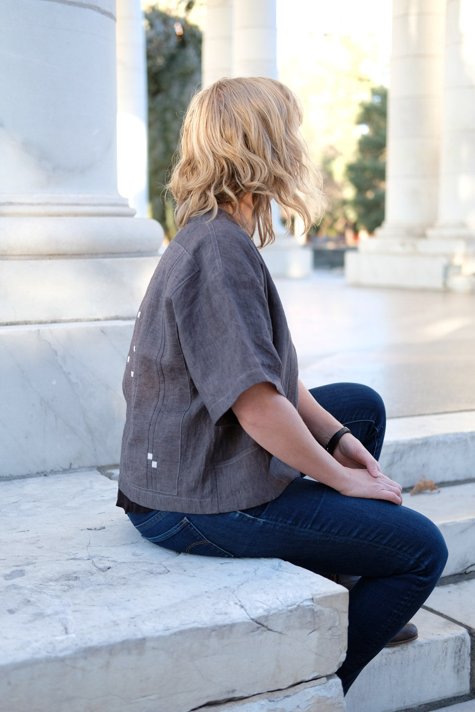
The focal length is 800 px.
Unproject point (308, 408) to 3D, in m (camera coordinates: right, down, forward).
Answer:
(0.27, 0.20, 3.05)

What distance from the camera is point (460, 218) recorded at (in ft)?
49.5

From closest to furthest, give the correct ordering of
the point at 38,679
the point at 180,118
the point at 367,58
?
1. the point at 38,679
2. the point at 180,118
3. the point at 367,58

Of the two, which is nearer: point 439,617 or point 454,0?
point 439,617

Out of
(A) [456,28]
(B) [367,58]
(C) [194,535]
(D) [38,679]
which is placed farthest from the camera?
(B) [367,58]

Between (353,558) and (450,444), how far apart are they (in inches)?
78.6

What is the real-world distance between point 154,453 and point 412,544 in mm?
866

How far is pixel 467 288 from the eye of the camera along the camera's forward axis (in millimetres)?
14258

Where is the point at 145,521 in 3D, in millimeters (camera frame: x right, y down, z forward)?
(-313, 567, 2734)

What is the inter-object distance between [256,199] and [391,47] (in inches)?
599

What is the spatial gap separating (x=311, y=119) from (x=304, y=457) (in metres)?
49.2

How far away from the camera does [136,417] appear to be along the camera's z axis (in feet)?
8.63

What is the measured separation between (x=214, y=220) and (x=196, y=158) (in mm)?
242

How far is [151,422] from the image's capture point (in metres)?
2.58

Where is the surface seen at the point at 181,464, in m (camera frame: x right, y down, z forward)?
(-0.18, 0.34, 2.53)

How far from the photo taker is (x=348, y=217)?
1638 inches

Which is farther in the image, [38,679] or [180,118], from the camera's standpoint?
[180,118]

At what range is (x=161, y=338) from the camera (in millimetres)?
2510

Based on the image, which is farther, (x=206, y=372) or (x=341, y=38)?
(x=341, y=38)

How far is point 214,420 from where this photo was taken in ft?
7.75

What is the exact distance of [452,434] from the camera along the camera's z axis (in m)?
4.36

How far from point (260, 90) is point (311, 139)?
4685cm

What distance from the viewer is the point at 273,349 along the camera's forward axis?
2.39 metres
